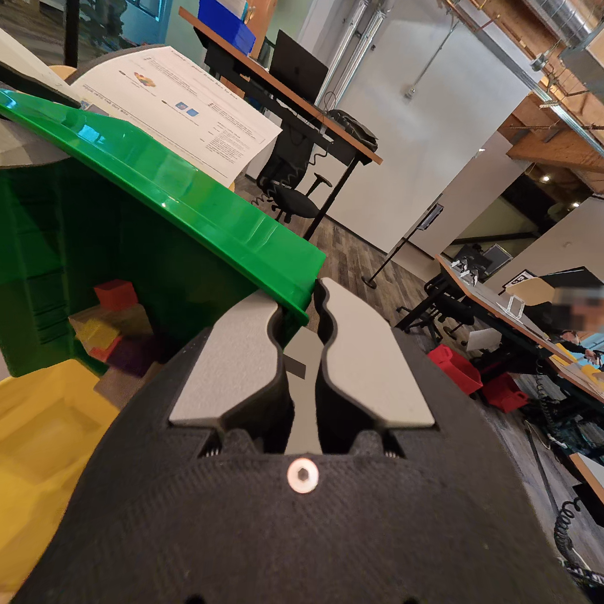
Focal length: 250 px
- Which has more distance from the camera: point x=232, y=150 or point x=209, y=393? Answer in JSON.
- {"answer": "point x=232, y=150"}
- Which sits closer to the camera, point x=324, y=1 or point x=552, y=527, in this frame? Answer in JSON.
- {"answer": "point x=552, y=527"}
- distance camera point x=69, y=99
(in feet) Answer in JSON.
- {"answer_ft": 0.4}
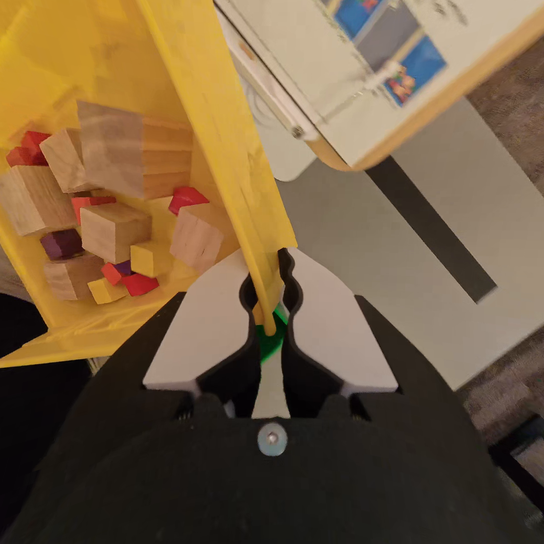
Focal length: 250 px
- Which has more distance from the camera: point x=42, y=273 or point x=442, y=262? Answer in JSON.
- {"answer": "point x=442, y=262"}
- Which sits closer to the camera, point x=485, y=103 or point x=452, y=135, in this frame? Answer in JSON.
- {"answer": "point x=452, y=135"}
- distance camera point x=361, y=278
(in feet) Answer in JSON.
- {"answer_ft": 1.5}
